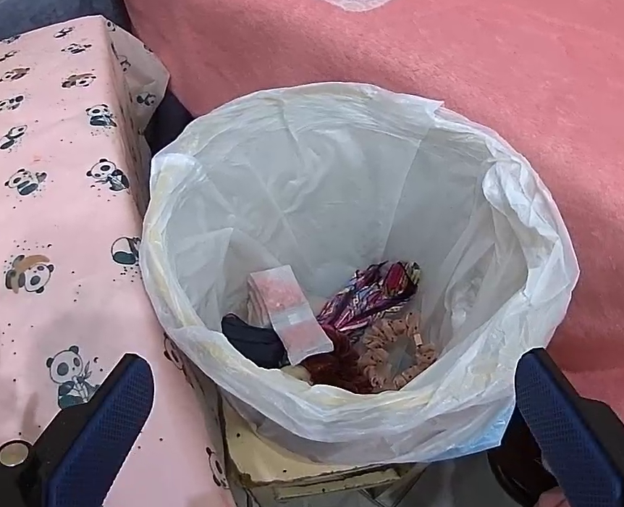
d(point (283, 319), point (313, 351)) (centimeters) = 4.4
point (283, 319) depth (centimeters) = 40.5
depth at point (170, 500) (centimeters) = 16.5
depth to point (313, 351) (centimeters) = 37.9
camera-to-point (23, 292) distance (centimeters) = 22.2
